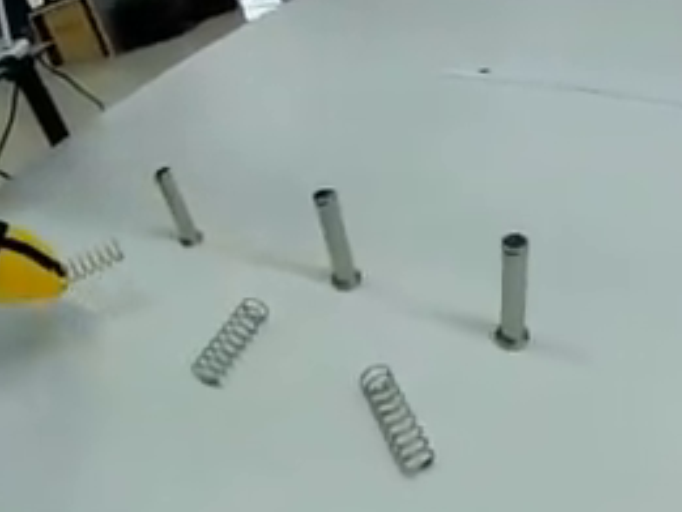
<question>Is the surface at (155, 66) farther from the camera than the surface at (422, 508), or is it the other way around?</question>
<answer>surface at (155, 66)</answer>
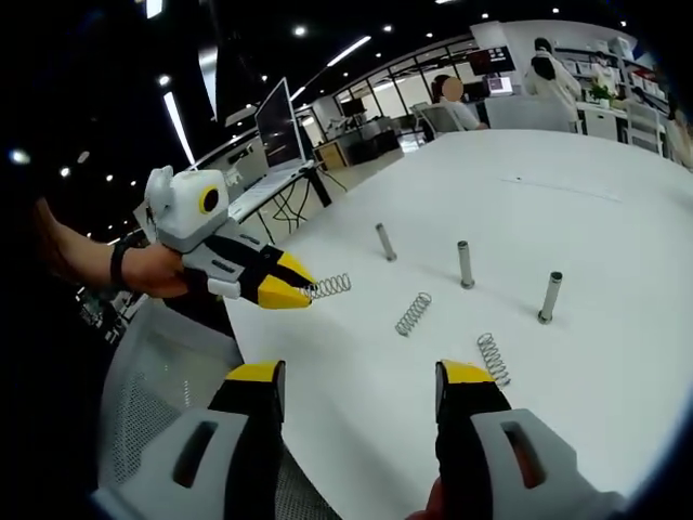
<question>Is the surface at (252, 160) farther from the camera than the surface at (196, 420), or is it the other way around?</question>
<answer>surface at (252, 160)</answer>
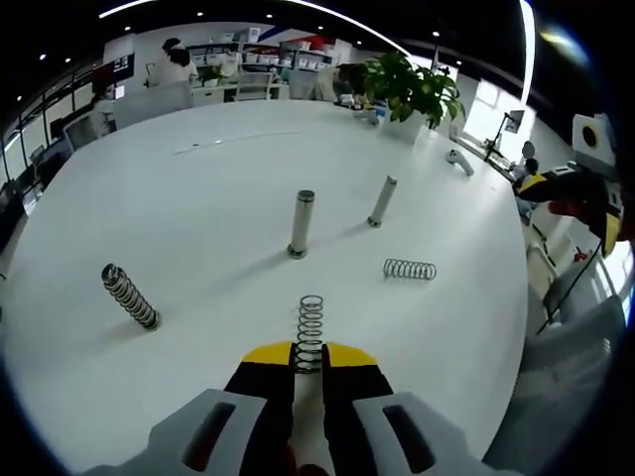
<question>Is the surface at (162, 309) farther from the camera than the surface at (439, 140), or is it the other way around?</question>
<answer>surface at (439, 140)</answer>
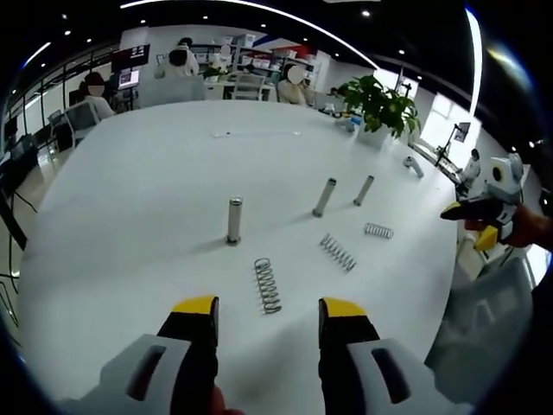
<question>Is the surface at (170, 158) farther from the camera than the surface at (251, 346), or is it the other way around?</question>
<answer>surface at (170, 158)</answer>
